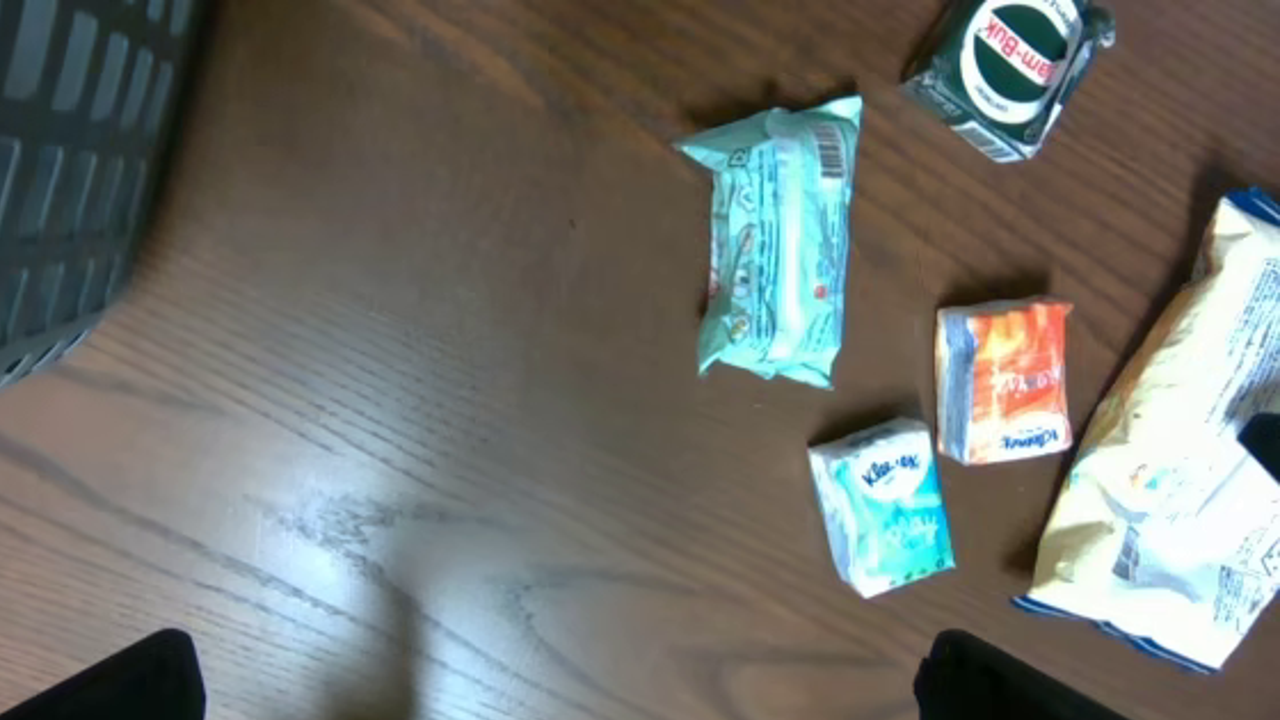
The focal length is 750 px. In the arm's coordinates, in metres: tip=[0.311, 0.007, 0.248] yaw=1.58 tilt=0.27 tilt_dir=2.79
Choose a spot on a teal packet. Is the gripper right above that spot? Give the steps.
Teal packet: pixel (780, 156)
Spot straight below the gripper: (497, 375)
Offset right in the picture ≈ 0.113 m
Offset up in the picture ≈ 0.095 m
Picture right, in the arm's axes = (cos(yaw), sin(yaw)) = (cos(1.58), sin(1.58)) = (-0.009, 1.000)
Picture up, in the arm's axes = (-sin(yaw), cos(yaw)) = (-1.000, -0.009)
Move = offset right × picture right + offset up × picture up = 0.113 × (-0.009, 1.000) + 0.095 × (-1.000, -0.009) = (-0.096, 0.112) m
Target = tip + move = (0.311, 0.007) + (-0.096, 0.112) = (0.215, 0.119) m
Distance to move = √((-0.096)² + 0.112²) = 0.148 m
Lined up (within 0.02 m)? 0.148 ≥ 0.02, so no
